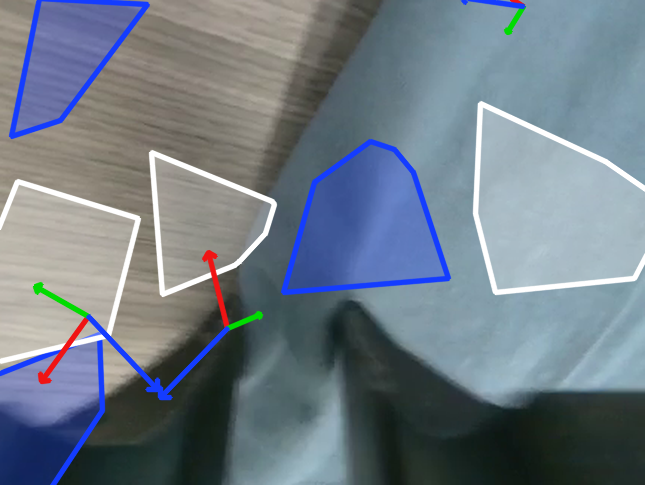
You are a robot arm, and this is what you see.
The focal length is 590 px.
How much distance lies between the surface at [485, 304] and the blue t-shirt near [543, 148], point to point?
That's roughly 4.7 cm.
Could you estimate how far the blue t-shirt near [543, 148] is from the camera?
Around 15.1 cm.
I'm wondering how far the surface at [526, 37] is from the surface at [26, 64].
I'd say 10.8 cm.
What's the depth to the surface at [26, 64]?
It's about 11.0 cm away.
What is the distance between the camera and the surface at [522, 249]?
About 16.5 cm.
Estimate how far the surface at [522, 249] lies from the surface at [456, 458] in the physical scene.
About 13.0 cm apart.
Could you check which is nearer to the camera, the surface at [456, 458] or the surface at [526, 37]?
The surface at [456, 458] is the nearer one.
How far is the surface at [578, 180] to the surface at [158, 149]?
roughly 11.1 cm
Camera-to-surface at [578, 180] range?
That's 16.0 cm.
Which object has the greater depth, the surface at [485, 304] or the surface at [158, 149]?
the surface at [485, 304]
